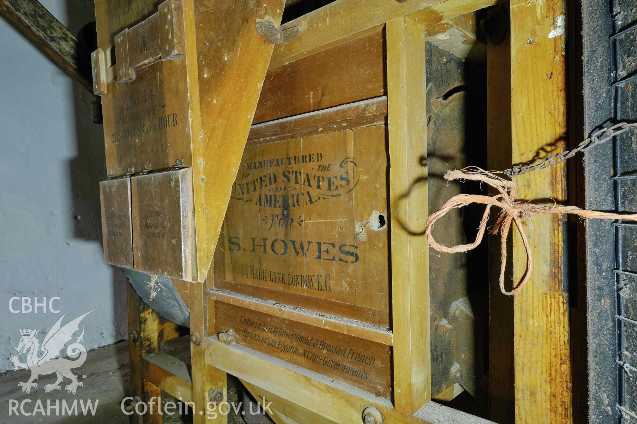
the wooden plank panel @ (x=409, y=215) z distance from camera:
84.4 cm.
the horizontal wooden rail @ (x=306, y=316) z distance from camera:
100.9 cm.
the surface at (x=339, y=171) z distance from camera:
95.2 cm.
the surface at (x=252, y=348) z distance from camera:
117.2 cm.
